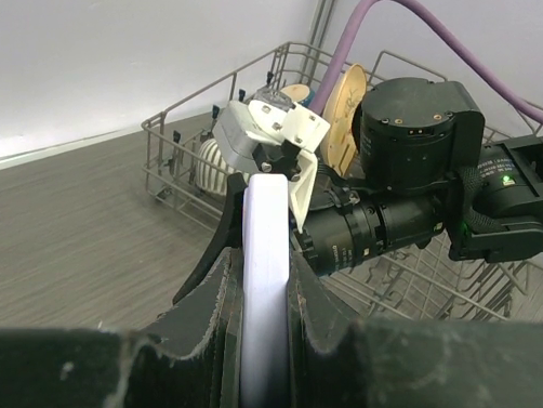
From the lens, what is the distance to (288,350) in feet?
0.323

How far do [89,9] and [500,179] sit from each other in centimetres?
62.2

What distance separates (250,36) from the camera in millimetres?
894

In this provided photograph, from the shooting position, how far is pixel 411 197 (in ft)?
0.952

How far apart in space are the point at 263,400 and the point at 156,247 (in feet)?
1.763

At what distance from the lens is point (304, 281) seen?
109mm

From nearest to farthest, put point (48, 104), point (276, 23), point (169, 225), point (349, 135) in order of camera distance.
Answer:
point (169, 225) → point (48, 104) → point (349, 135) → point (276, 23)

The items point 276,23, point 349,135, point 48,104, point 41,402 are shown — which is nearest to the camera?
point 41,402

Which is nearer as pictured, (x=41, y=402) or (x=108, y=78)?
(x=41, y=402)

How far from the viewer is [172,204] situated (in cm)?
67.1

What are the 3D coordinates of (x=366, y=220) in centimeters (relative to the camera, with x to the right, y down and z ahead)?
(6.3, 1.1, 28.5)

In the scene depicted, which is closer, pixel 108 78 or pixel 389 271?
pixel 389 271

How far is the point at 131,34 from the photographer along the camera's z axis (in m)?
0.710

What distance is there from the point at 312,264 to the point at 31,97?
602 millimetres

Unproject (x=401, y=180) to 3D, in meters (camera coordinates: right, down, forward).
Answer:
(0.081, -0.015, 0.263)

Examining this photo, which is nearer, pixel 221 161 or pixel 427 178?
pixel 427 178

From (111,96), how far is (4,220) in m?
0.289

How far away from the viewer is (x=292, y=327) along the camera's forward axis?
0.089 m

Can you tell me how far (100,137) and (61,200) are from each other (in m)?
0.173

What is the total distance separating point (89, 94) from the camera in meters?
0.727

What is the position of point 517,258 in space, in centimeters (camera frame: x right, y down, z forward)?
(16.8, 3.7, 28.6)

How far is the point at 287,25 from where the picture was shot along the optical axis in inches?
37.17

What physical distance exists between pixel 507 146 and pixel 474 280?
43.4 centimetres
